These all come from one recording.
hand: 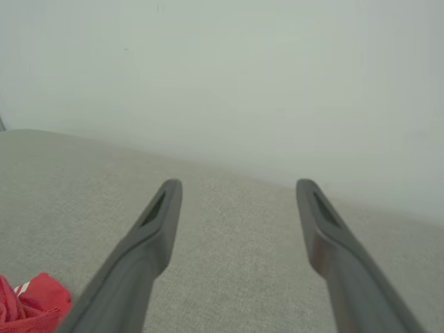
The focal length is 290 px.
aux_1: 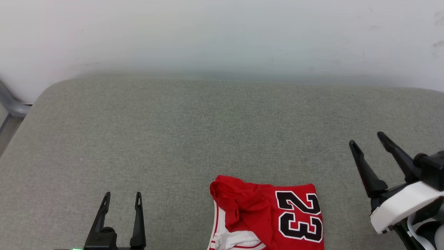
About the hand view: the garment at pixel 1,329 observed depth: 8.1 inches.
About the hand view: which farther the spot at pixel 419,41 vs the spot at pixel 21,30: The spot at pixel 21,30.
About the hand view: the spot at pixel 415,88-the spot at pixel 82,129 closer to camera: The spot at pixel 415,88.
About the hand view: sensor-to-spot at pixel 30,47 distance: 32.3 inches.
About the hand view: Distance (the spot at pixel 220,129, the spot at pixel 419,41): 16.3 inches.
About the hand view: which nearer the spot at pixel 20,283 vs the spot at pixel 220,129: The spot at pixel 20,283.
